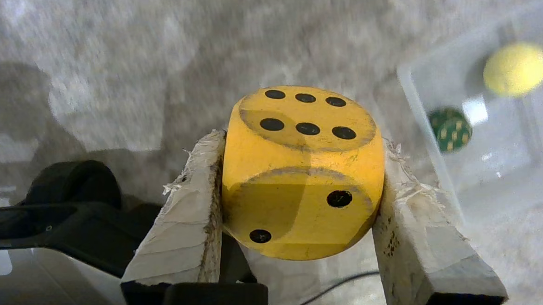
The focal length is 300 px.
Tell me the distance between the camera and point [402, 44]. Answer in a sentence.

From the viewpoint of this photo, point [402, 44] is 16.5 inches away.

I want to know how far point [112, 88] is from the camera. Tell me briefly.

The camera depth at point [112, 88] is 18.1 inches.

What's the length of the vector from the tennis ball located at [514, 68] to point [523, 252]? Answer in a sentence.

Measured point to point, the tennis ball located at [514, 68] and point [523, 252] are 14.6 inches apart.

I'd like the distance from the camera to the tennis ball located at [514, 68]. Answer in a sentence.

From the lens, the tennis ball located at [514, 68] is about 14.8 inches away.

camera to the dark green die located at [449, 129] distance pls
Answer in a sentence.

The dark green die located at [449, 129] sits 16.2 inches from the camera.

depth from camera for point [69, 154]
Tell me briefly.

From the lens, point [69, 154] is about 19.9 inches away.

